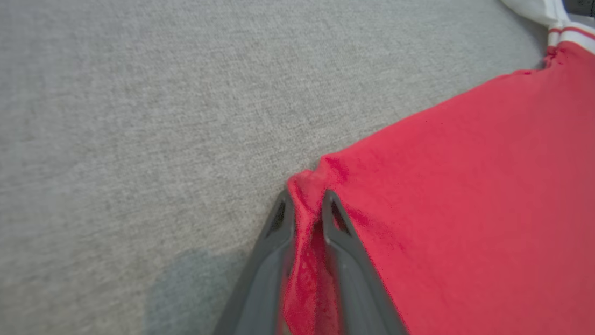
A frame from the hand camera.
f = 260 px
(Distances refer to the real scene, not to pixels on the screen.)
For the log: distance between pixel (175, 77) and pixel (107, 118)?
Answer:
1.1 in
How far does the camera sit from pixel (107, 118)?
Answer:
3.6 in
Pixel (63, 206) further away than pixel (112, 56)? True or false?
Answer:
False
Based on this photo, what's the distance between pixel (112, 56) and pixel (49, 220)?
Answer:
2.4 in
i need the depth for pixel (49, 220)
Answer:
3.0 in
How far back from the lens is pixel (175, 77)?
Answer:
4.1 in
Range to pixel (74, 67)?
Answer:
3.7 in
